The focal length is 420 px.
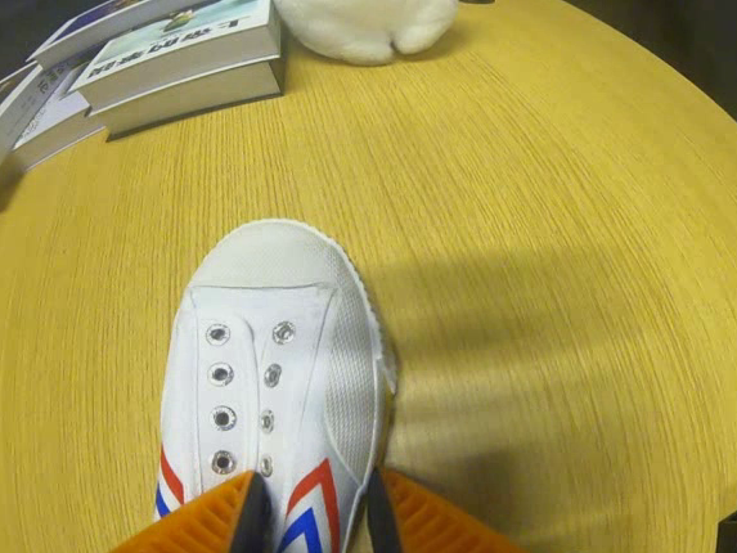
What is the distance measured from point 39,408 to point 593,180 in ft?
1.208

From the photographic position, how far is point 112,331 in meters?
0.205

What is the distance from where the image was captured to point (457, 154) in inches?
9.57

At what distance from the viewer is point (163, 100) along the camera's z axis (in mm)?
285

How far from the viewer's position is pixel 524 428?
0.160 m

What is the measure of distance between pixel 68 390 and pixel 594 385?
0.274 metres

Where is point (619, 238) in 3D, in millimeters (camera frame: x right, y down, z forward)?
(139, -27, 203)

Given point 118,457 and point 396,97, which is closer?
point 118,457

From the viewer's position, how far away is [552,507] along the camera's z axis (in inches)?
5.50

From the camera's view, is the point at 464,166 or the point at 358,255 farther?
the point at 464,166

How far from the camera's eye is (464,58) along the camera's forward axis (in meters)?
0.306

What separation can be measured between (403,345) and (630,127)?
0.831 feet

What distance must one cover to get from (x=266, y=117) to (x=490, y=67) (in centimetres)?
18.5

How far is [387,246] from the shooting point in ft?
0.699

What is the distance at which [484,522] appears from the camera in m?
0.140

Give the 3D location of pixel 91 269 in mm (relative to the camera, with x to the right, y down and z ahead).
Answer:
(-177, -9, 231)

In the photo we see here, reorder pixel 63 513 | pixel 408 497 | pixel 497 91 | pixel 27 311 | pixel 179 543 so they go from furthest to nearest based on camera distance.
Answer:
pixel 497 91 > pixel 27 311 > pixel 63 513 > pixel 408 497 > pixel 179 543

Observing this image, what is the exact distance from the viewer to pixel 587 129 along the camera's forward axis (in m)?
0.250

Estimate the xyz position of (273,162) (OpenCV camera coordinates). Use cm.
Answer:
(-5.9, -8.4, 25.7)

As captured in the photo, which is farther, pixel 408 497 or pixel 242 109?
pixel 242 109

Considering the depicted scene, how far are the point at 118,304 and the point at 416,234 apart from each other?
0.567ft

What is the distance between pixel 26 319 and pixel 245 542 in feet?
0.806

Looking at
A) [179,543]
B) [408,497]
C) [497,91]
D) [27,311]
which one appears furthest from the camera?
[497,91]
